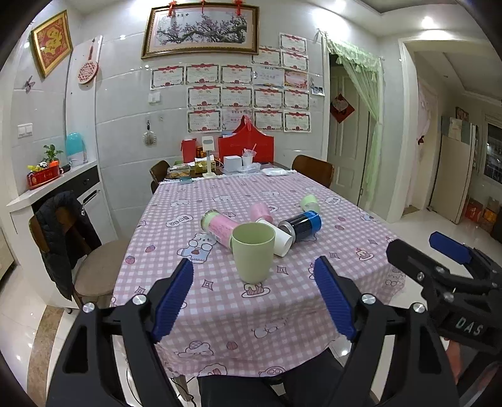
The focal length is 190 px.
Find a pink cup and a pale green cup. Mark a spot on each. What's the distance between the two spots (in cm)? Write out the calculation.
Pink cup: at (259, 211), depth: about 55.5 cm
Pale green cup: at (257, 253), depth: about 32.2 cm
Offset across the image: about 7.1 cm
Depth offset = 55.5 - 32.2 = 23.3 cm
Distance = sqrt(offset across the image^2 + depth offset^2) = sqrt(7.1^2 + 23.3^2) = 24.4 cm
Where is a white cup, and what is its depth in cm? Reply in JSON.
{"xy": [283, 242], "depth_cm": 42.2}
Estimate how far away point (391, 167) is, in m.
1.934
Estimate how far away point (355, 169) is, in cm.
235.3
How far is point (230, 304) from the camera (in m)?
0.316
